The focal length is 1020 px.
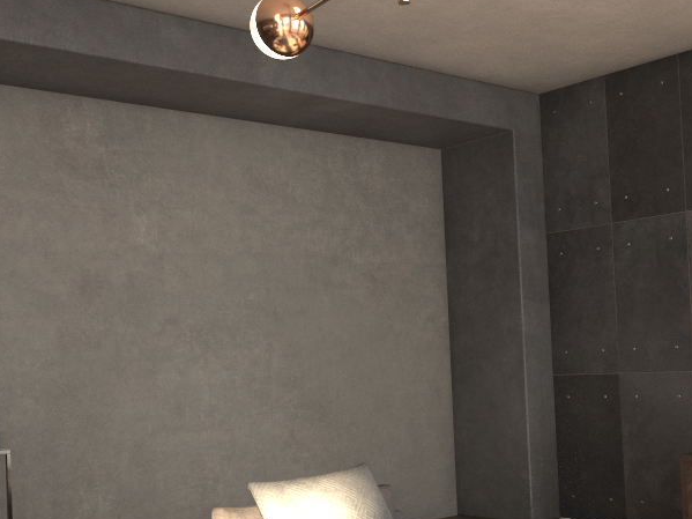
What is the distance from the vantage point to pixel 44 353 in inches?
225

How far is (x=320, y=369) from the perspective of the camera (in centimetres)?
685

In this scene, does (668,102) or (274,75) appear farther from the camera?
(668,102)

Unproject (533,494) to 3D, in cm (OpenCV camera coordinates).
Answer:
(130, 163, 694)

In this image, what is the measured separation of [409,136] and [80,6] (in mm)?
2733

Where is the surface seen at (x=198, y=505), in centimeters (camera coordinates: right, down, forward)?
(-89, 149, 617)

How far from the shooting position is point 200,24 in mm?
5677

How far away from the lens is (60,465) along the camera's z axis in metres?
5.68

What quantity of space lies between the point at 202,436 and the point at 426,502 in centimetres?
193

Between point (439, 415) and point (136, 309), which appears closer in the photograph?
point (136, 309)

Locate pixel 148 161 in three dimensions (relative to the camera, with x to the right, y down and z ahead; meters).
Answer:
(-1.17, -0.58, 6.23)

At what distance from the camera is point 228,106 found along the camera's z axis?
634cm

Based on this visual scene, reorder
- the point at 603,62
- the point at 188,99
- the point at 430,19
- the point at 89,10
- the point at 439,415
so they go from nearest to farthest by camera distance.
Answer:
the point at 89,10
the point at 430,19
the point at 188,99
the point at 603,62
the point at 439,415

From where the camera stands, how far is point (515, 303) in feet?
23.3

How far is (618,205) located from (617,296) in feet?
2.02

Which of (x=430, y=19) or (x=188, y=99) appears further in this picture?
(x=188, y=99)

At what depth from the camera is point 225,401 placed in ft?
20.9

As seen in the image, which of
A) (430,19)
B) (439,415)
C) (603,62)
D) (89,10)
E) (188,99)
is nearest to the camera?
(89,10)

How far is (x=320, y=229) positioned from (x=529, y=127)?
5.55ft

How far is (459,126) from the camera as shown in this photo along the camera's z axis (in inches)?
277

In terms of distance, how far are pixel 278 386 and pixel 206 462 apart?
0.71 meters

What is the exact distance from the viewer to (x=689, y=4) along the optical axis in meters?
5.59

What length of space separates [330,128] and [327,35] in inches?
42.8
